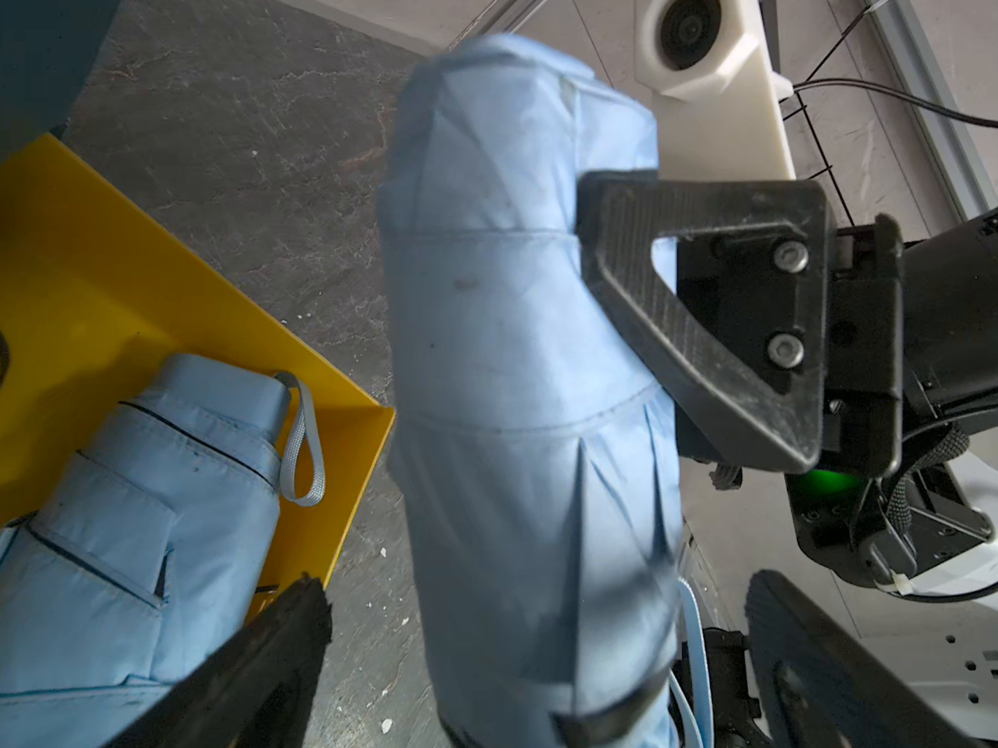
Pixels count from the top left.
> Sideways, where's the light-blue folding umbrella at <523, 375> compared to the fingertips in cm?
Left by 0.2 centimetres.
> Vertically, in the tool's frame, how far is it from the tool tip's line to the open yellow drawer at <49, 267> in cm?
Up by 2.7 centimetres.
> In the wrist-mounted camera's frame, is an up or a down shift needed to point at the light-blue folding umbrella at <523, 375>?
Up.
> how far forward along the approach axis is the open yellow drawer at <49, 267> relative to the finger tips
Use cm.
Approximately 12.1 centimetres.
